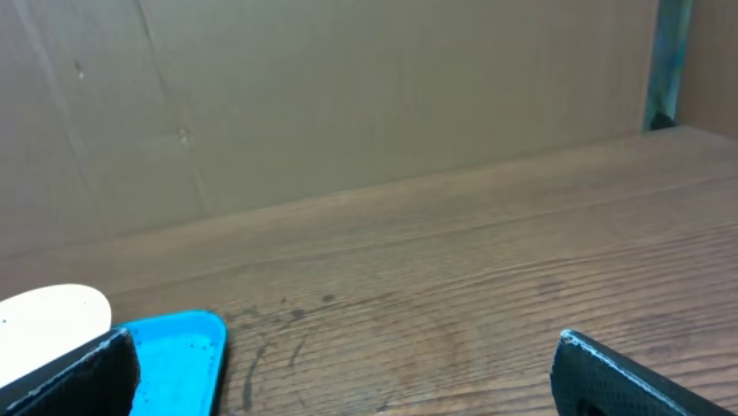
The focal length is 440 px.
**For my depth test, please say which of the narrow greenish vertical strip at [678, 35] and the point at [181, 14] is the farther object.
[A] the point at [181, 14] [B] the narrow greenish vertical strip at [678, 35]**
[B] the narrow greenish vertical strip at [678, 35]

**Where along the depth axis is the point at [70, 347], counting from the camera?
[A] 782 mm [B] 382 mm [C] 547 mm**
[B] 382 mm

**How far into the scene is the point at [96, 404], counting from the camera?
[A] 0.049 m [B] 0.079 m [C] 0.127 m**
[B] 0.079 m

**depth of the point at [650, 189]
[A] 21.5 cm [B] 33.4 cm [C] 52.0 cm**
[C] 52.0 cm

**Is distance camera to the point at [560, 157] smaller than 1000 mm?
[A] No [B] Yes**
[B] Yes

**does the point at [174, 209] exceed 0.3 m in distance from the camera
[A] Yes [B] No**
[A] Yes

